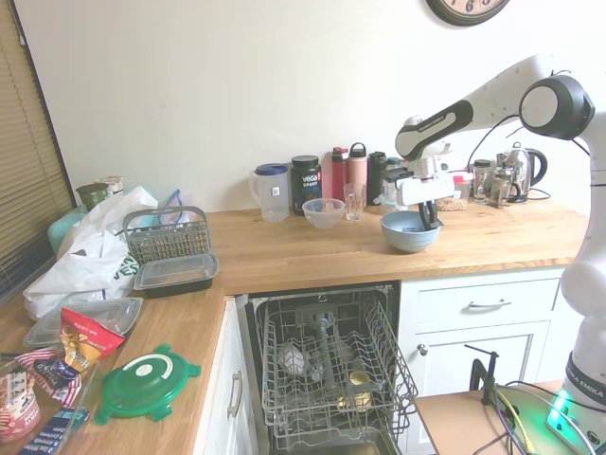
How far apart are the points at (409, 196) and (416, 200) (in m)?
0.03
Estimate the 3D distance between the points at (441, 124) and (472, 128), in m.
0.07
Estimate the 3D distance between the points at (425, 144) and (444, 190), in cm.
26.0
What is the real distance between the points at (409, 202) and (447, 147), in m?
0.19
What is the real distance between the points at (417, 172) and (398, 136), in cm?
15.1
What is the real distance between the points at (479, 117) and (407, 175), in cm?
31.6
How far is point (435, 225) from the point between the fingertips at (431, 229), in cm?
2.0
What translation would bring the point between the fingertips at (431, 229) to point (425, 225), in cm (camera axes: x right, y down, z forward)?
-1.9, -1.5, -0.3
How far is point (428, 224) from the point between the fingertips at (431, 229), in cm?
2.9
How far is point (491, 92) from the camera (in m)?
0.81
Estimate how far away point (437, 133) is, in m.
0.91
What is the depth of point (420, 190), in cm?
113.4
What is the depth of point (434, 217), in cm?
116.3
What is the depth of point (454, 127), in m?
0.88
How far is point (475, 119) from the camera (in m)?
0.84
